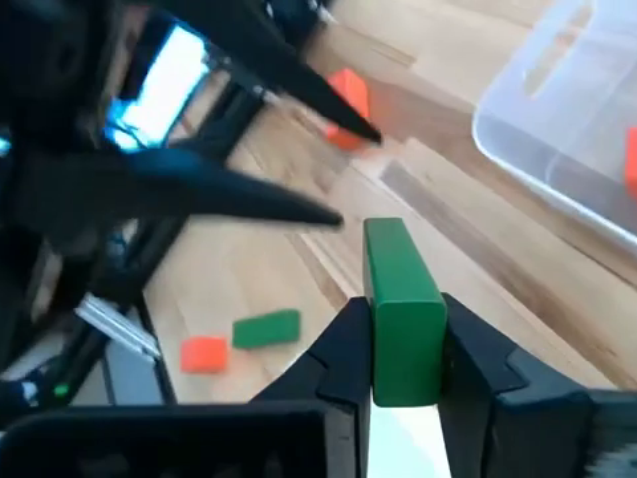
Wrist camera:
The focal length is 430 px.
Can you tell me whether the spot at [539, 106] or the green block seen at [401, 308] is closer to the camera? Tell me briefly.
Pretty sure it's the green block seen at [401, 308].
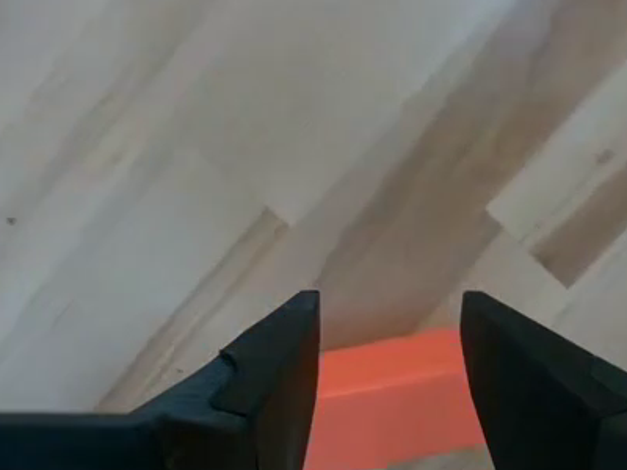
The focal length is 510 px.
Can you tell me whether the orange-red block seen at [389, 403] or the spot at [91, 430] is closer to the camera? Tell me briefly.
Pretty sure it's the spot at [91, 430].
